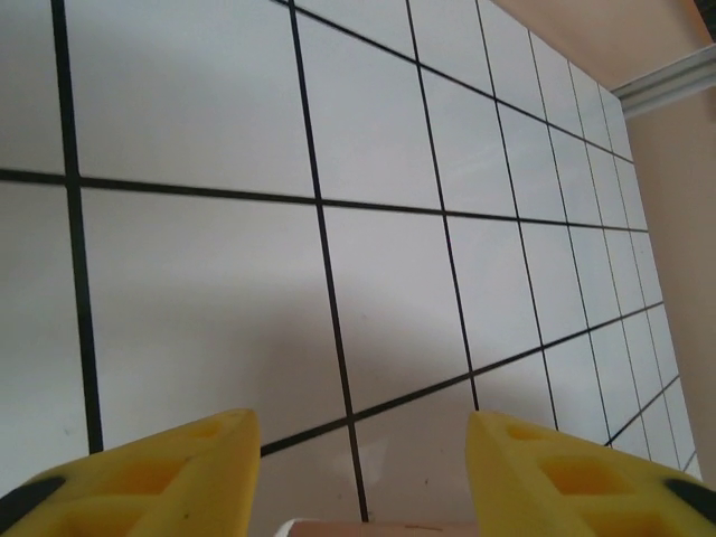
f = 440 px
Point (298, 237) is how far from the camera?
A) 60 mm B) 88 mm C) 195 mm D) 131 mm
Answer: C) 195 mm
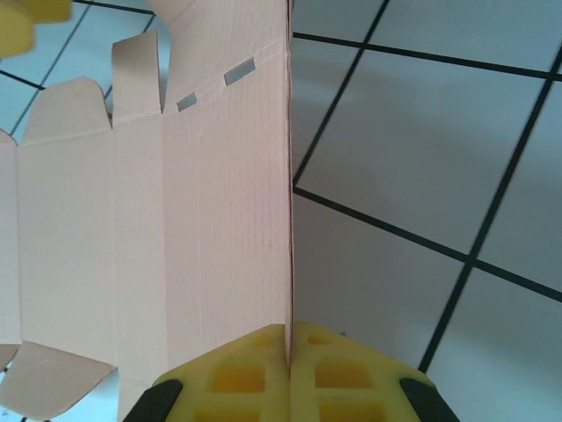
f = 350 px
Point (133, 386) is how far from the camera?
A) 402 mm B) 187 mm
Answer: B) 187 mm
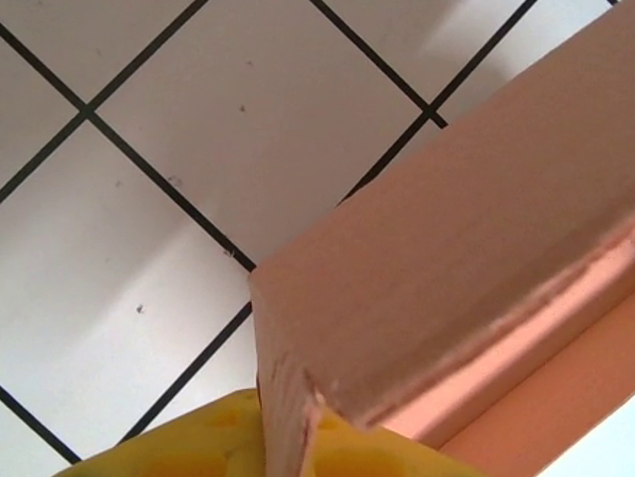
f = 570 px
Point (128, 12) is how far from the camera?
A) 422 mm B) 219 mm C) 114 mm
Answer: B) 219 mm
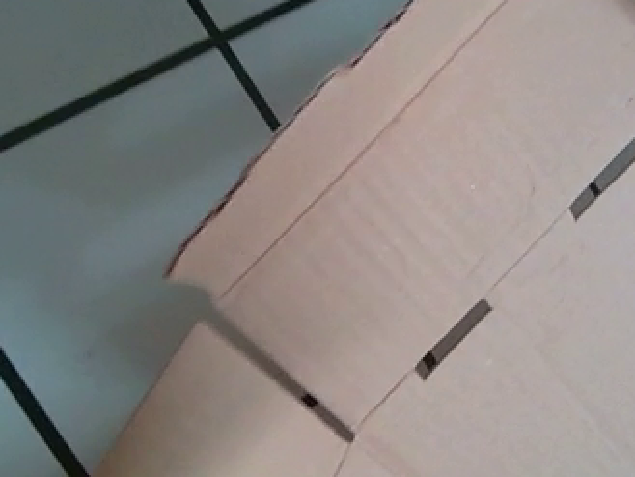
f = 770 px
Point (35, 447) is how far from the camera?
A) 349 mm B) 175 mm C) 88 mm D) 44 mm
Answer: B) 175 mm
